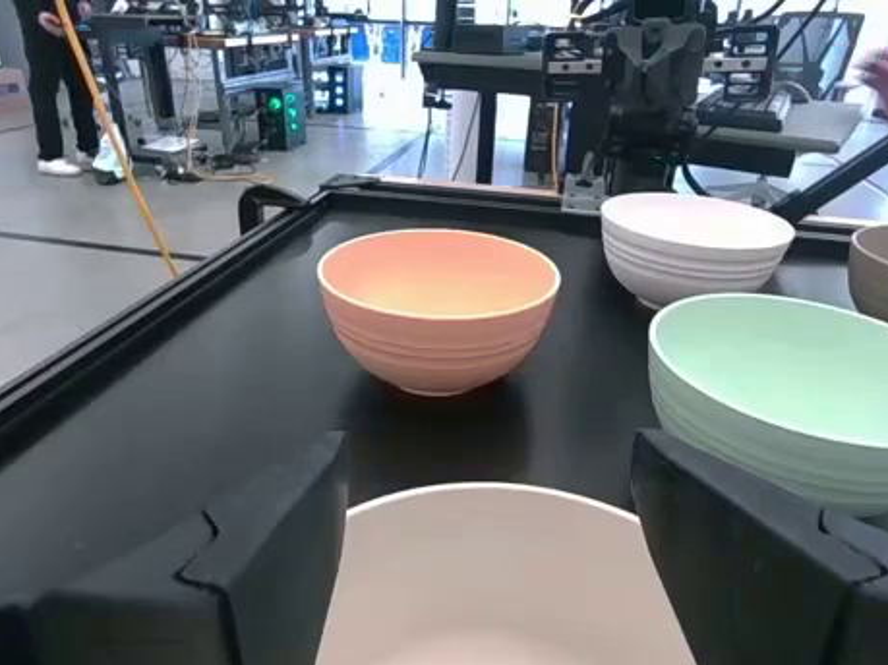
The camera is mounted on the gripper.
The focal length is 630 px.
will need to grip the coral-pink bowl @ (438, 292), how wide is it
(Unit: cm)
12.5 centimeters

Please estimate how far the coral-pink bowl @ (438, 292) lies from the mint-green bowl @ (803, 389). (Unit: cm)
23.7 centimeters

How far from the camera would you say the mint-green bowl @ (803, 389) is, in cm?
35.1 centimeters

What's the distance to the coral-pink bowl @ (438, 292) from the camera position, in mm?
449 millimeters

